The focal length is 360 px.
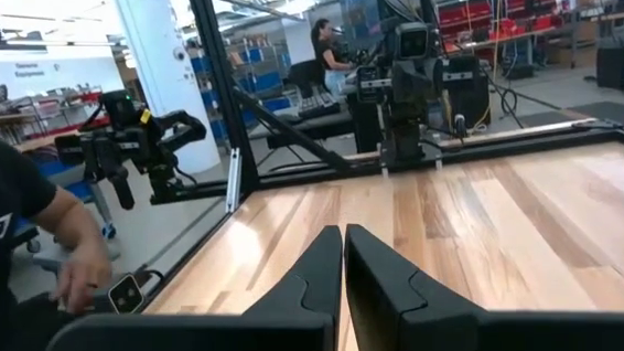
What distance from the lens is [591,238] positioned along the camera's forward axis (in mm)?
405

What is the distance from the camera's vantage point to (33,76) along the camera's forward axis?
3.714 meters

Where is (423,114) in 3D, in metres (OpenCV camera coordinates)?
(0.218, -0.119, 0.698)

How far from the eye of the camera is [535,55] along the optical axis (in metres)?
4.236

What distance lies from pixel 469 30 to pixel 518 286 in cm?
458.6

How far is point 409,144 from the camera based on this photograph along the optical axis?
73.4 centimetres

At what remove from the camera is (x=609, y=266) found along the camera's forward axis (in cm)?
35.7

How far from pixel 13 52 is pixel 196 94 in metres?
1.984

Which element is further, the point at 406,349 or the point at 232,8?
the point at 232,8

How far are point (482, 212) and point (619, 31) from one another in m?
4.949

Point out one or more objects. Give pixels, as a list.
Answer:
- person (1, 212)

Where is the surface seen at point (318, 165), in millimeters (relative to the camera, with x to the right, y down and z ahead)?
(15, -25, 864)

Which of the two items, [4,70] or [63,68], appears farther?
[63,68]

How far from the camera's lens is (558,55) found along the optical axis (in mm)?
4190

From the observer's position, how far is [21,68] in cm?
365.3

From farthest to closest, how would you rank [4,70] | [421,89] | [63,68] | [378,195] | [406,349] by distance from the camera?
[63,68], [4,70], [378,195], [421,89], [406,349]

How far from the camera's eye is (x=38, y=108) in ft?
11.961

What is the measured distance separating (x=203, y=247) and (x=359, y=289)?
56.8 centimetres
